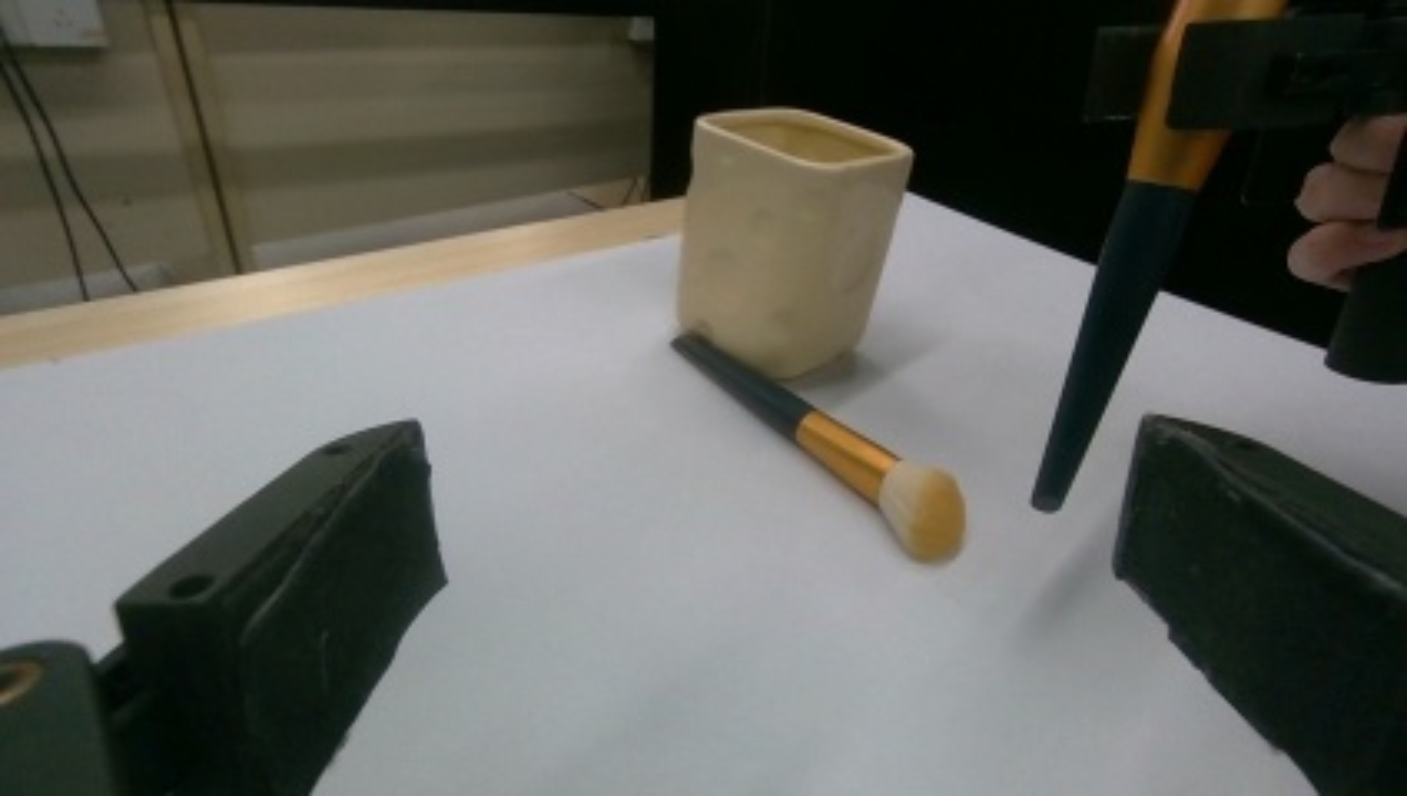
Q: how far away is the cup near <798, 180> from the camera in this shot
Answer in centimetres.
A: 28.9 cm
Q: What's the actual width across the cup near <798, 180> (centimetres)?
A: 9.8 cm
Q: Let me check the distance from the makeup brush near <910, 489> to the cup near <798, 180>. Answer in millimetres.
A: 129 mm
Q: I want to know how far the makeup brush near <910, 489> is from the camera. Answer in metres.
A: 0.262 m
